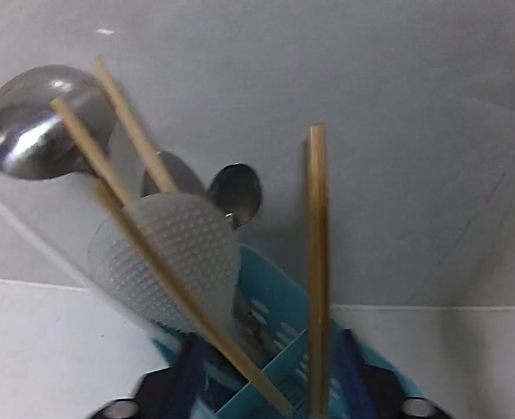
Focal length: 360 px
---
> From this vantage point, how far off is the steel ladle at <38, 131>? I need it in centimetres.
12.2 cm.
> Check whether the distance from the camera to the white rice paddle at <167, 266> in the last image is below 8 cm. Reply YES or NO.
NO.
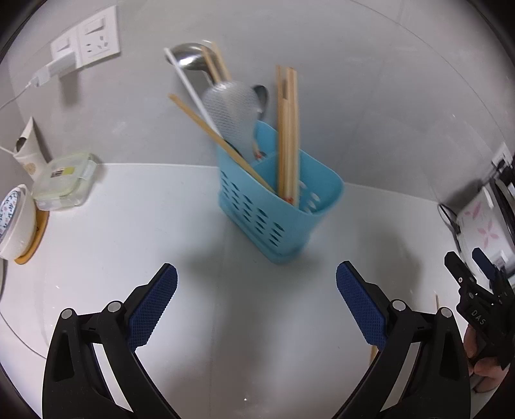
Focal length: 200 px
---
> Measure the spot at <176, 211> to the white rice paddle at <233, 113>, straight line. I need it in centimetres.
19.1 cm.
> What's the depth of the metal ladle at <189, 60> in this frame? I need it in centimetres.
16.2 cm.
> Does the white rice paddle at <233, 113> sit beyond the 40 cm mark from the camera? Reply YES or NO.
NO.
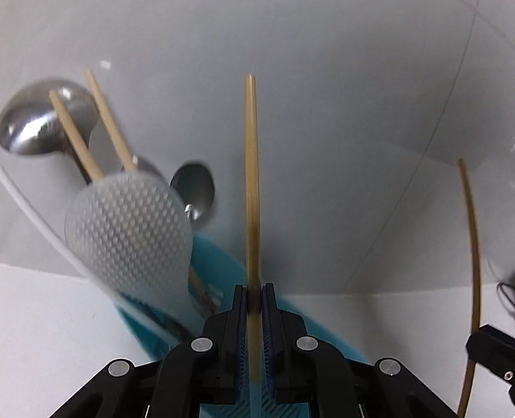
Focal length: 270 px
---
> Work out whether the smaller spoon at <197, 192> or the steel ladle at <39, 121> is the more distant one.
The smaller spoon.
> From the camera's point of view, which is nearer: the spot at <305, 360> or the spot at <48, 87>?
The spot at <305, 360>.
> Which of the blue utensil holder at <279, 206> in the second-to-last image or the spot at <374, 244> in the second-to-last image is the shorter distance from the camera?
The blue utensil holder at <279, 206> in the second-to-last image.
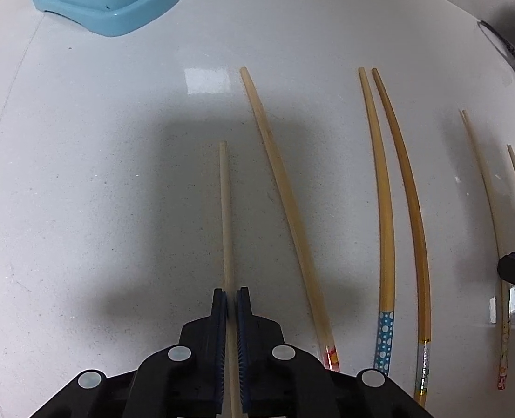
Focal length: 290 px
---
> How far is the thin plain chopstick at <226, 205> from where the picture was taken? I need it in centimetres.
14.1 cm.
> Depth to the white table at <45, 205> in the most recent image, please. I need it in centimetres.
12.5 cm.
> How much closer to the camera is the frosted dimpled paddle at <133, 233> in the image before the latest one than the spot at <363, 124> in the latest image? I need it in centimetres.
5.0 cm.
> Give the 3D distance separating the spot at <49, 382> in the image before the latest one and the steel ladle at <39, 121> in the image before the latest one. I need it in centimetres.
25.5 cm.
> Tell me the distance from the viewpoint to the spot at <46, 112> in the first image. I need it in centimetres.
12.2 cm.
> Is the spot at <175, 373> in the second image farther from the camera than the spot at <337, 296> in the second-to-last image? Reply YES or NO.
NO.
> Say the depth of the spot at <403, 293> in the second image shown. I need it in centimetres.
26.8 cm.
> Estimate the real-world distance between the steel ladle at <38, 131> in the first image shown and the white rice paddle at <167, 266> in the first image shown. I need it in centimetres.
7.9 cm.
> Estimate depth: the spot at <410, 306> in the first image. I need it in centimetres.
33.2 cm.
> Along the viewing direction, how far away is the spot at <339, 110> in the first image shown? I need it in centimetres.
17.8 cm.
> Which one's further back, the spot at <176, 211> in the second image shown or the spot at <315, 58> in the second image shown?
The spot at <176, 211> in the second image shown.
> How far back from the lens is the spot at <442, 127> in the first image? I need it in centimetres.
17.9 cm.
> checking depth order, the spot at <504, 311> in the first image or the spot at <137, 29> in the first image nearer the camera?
The spot at <137, 29> in the first image.
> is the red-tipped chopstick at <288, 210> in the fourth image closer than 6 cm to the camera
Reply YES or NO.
NO.
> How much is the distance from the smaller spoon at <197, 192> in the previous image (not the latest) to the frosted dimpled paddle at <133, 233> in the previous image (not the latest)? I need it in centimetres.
5.4 cm.
